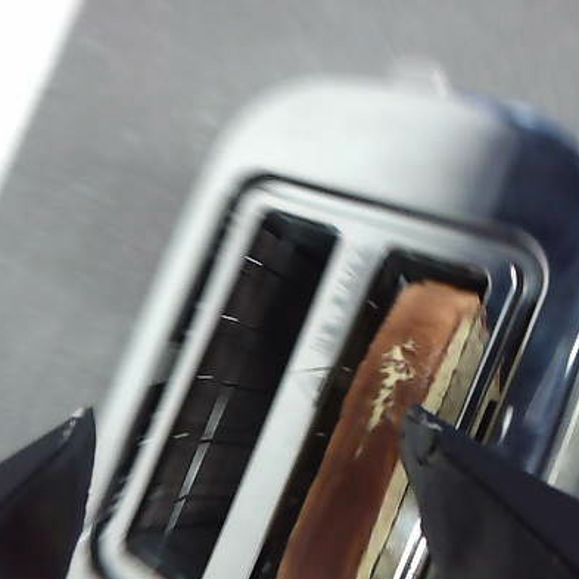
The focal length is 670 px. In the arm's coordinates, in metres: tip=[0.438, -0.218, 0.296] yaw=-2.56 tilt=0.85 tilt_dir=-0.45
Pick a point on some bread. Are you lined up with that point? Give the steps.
Bread: pixel (380, 444)
Spot straight below the gripper: (348, 454)
Gap right in the image ≈ 0.008 m
Gap up in the image ≈ 0.002 m
Image right, in the arm's axes = (cos(yaw), sin(yaw)) = (cos(-2.56), sin(-2.56)) = (-0.836, -0.549)
Image up, in the arm's axes = (-sin(yaw), cos(yaw)) = (0.549, -0.836)
Move = gap right × image right + gap up × image up = 0.008 × (-0.836, -0.549) + 0.002 × (0.549, -0.836) = (-0.006, -0.006) m
New position = tip + move = (0.438, -0.218) + (-0.006, -0.006) = (0.432, -0.224) m
Length of the move = √((-0.006)² + (-0.006)²) = 0.008 m
Lined up (within 0.02 m)? 0.008 < 0.02, so yes
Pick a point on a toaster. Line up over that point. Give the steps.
Toaster: pixel (388, 134)
Spot straight below the gripper: (348, 454)
Gap right in the image ≈ 0.006 m
Gap up in the image ≈ 0.116 m
Image right, in the arm's axes = (cos(yaw), sin(yaw)) = (cos(-2.56), sin(-2.56)) = (-0.836, -0.549)
Image up, in the arm's axes = (-sin(yaw), cos(yaw)) = (0.549, -0.836)
Move = gap right × image right + gap up × image up = 0.006 × (-0.836, -0.549) + 0.116 × (0.549, -0.836) = (0.059, -0.100) m
New position = tip + move = (0.438, -0.218) + (0.059, -0.100) = (0.497, -0.318) m
Length of the move = √(0.059² + (-0.100)²) = 0.116 m
Lined up before moving (within 0.02 m)? 0.116 ≥ 0.02, so no
